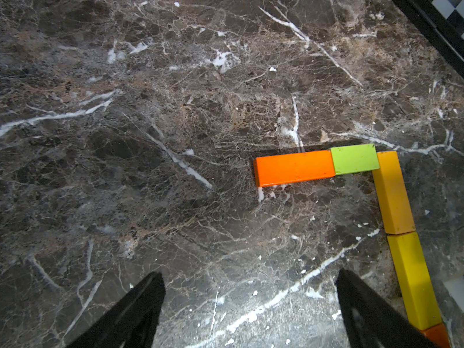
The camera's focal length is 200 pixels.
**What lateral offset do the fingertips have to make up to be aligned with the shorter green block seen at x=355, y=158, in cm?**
12.6 centimeters right.

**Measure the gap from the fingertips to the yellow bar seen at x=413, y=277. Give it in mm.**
226 millimeters.

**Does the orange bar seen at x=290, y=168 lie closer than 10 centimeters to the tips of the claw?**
No.

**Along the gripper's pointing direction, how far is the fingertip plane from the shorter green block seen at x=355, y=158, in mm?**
145 millimeters.

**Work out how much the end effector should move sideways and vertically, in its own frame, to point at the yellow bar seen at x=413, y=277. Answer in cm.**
18.3 centimeters right and 10.8 centimeters down.

